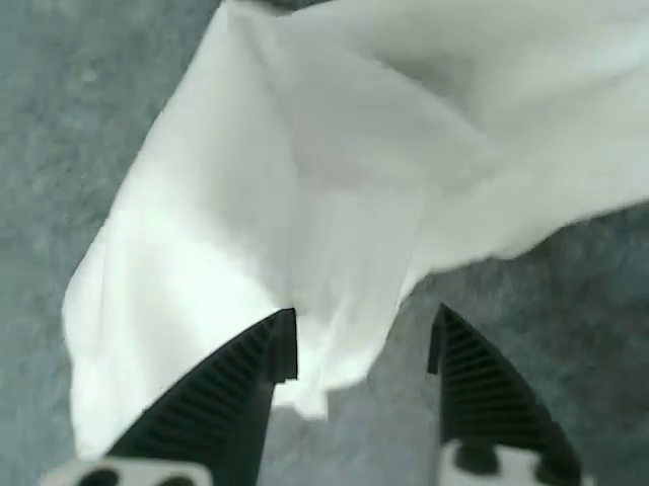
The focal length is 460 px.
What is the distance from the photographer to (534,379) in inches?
8.00

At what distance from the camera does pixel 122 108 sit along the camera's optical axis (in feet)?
0.616

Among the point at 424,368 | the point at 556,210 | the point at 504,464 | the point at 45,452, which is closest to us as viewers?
the point at 504,464

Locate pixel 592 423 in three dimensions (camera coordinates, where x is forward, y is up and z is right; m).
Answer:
(0.206, -0.081, 0.121)

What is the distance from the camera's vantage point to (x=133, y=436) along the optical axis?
0.083 meters

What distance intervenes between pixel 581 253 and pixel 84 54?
0.217 m

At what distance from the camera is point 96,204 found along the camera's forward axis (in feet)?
0.649

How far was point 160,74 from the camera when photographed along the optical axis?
183mm

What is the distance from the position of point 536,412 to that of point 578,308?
0.418 ft

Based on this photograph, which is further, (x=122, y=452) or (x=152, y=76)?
(x=152, y=76)

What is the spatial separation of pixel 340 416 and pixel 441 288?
77 millimetres

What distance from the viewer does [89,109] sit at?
0.619ft

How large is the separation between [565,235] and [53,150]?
216 mm

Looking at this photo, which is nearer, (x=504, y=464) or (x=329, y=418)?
(x=504, y=464)

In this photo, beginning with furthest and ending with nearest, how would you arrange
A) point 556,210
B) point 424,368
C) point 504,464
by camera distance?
point 424,368
point 556,210
point 504,464

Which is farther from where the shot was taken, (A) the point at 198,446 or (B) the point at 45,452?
(B) the point at 45,452

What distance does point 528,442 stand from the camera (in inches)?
3.14

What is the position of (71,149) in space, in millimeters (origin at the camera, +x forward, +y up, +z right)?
(193, 40, -106)

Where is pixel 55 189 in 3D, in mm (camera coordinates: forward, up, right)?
(198, 23, -115)

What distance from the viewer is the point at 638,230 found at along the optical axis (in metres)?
0.185

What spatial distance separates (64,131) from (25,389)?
128 millimetres

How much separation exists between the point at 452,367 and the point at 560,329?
12.0 cm

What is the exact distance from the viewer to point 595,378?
0.201 m
